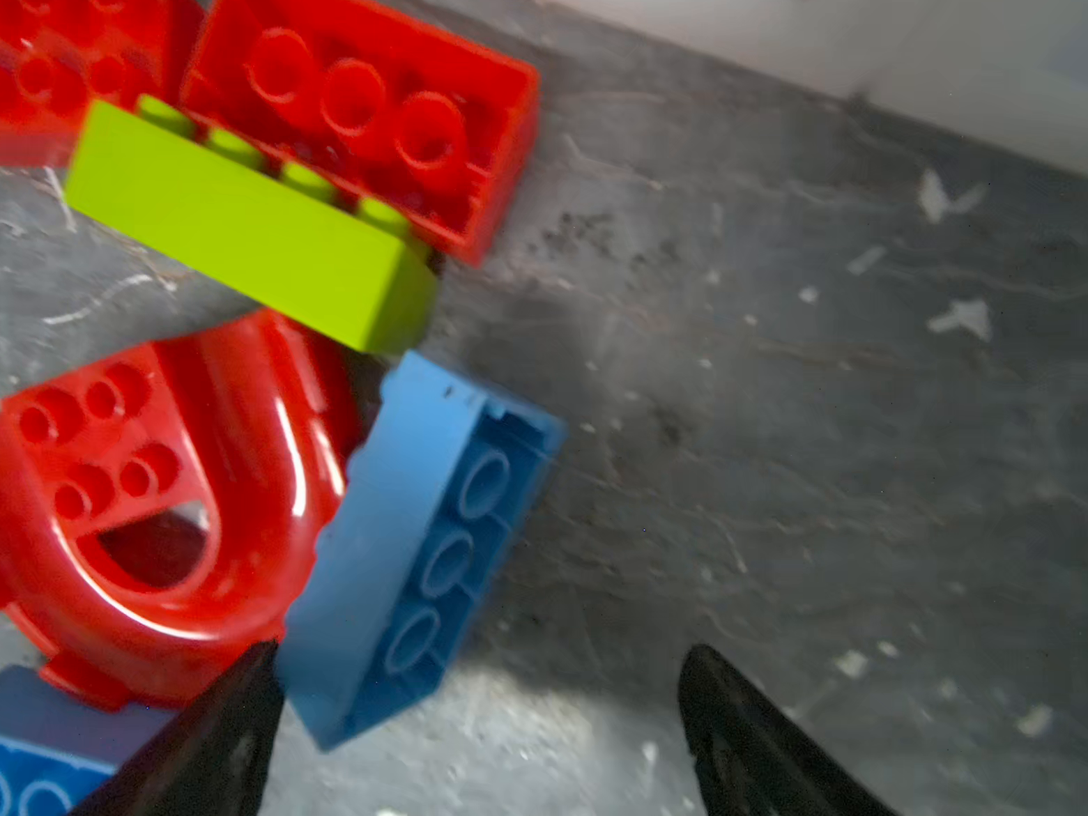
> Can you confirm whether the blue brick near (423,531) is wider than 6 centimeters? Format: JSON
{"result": false}
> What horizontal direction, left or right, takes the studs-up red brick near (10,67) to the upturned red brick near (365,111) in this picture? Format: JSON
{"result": "right"}
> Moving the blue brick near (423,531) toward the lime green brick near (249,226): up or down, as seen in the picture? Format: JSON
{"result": "up"}
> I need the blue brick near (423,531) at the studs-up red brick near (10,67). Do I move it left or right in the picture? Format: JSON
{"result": "left"}
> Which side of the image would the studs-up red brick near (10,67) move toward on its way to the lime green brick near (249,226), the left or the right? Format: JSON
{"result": "right"}
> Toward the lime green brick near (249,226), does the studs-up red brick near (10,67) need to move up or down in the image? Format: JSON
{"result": "down"}
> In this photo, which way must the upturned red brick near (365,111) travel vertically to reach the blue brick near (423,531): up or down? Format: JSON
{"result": "down"}
